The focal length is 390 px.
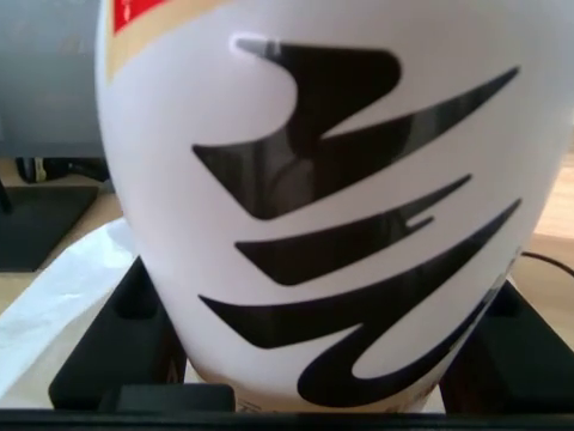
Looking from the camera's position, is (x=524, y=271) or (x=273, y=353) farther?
(x=524, y=271)

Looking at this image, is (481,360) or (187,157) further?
(481,360)

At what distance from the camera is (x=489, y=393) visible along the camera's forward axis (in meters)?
0.070

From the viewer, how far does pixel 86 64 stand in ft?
1.177

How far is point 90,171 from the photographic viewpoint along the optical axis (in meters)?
0.540

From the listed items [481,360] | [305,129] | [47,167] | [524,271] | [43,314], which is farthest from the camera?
[47,167]

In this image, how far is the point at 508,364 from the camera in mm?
69

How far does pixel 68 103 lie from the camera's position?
37.0 cm

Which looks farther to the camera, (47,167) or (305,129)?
(47,167)

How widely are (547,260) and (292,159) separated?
0.436m

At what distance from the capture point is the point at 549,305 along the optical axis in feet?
1.121

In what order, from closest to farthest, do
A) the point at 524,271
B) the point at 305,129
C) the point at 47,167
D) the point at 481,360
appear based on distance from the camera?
the point at 305,129 → the point at 481,360 → the point at 524,271 → the point at 47,167

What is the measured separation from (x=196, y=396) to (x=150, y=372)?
0.013 meters

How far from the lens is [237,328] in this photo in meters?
0.065

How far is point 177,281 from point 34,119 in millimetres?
403

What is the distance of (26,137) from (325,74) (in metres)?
0.434

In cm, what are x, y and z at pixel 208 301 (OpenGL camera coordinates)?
(-1.3, -1.4, -6.3)

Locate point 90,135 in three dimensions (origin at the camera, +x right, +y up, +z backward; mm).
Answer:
(-196, 79, -380)

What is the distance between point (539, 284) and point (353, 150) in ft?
1.301

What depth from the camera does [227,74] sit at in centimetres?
4.5

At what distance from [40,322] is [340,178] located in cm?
14.2

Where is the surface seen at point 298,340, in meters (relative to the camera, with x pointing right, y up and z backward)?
(0.002, -0.020, -0.064)

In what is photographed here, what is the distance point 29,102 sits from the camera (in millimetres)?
371
